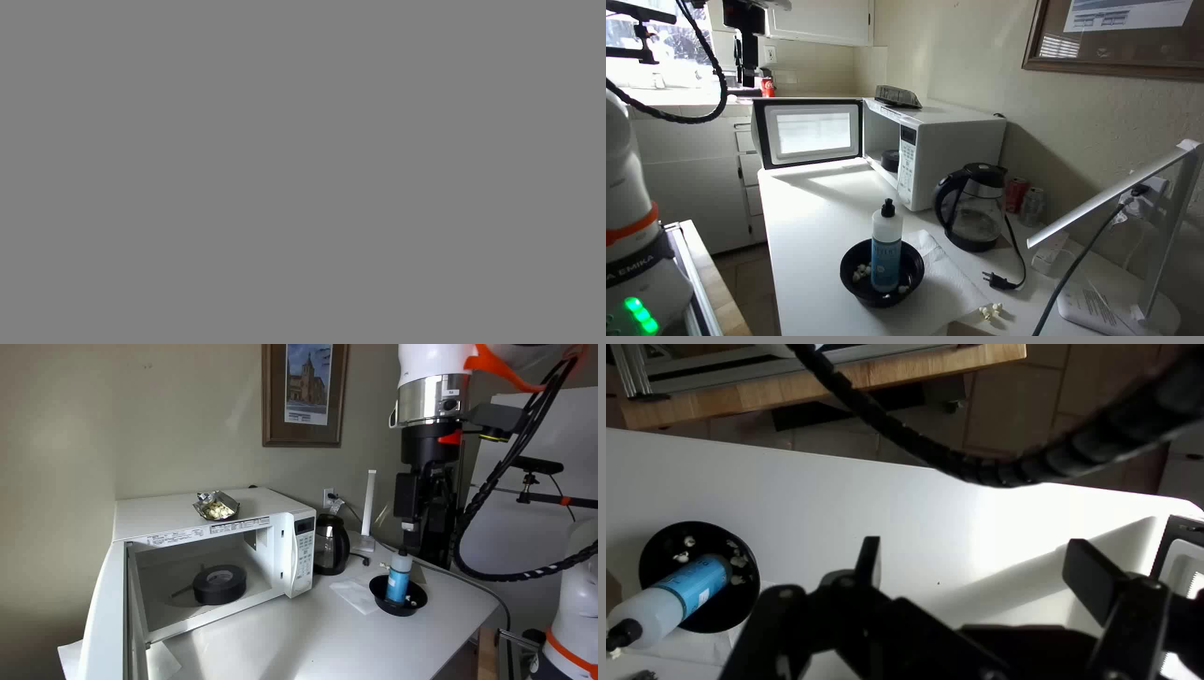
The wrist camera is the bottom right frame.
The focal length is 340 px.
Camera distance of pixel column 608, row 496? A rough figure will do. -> Estimated at 55 cm.
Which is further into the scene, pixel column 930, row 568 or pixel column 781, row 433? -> Pixel column 781, row 433 lies farther out.
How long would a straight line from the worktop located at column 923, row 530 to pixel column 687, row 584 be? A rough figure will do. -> I get 35 cm.
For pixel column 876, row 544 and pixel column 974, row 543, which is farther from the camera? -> It would be pixel column 974, row 543.
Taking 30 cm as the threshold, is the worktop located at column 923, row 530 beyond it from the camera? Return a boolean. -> True
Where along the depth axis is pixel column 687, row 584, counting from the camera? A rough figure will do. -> 47 cm.
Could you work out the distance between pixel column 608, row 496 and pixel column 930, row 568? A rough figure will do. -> Around 54 cm, point to point.
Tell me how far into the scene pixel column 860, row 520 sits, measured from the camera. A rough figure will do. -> It's 56 cm away.
